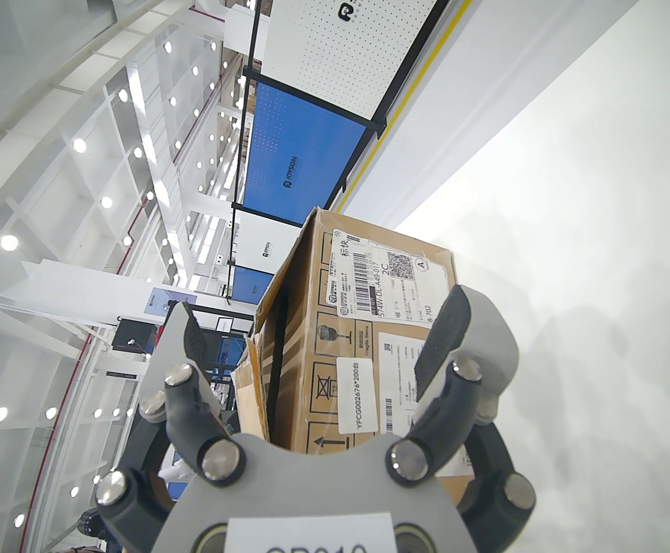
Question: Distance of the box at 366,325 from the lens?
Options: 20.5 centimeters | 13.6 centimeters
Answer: 20.5 centimeters

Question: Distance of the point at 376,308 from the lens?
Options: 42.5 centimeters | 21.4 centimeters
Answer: 21.4 centimeters

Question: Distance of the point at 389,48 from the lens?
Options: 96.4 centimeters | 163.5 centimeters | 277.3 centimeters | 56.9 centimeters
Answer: 163.5 centimeters

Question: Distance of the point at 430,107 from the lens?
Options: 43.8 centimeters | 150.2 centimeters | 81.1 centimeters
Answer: 150.2 centimeters

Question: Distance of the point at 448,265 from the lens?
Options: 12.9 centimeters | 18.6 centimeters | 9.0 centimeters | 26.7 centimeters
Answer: 26.7 centimeters

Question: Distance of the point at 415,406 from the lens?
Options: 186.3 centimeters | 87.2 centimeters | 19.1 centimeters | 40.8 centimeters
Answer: 19.1 centimeters

